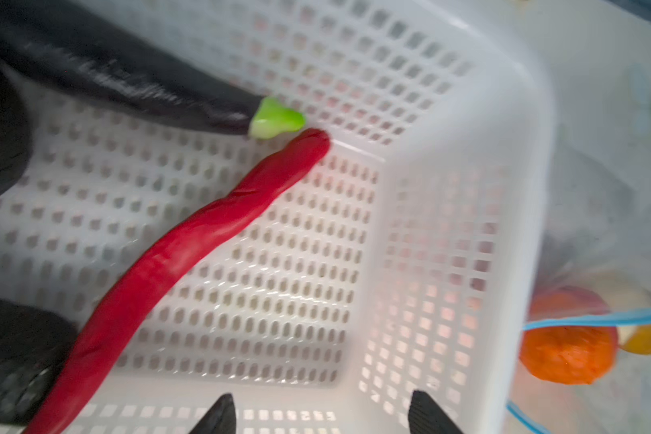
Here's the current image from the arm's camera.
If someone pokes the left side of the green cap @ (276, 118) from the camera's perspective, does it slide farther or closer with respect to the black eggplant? Farther
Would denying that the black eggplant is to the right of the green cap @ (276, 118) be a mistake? No
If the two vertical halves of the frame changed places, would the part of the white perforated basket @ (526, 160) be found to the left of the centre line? Yes
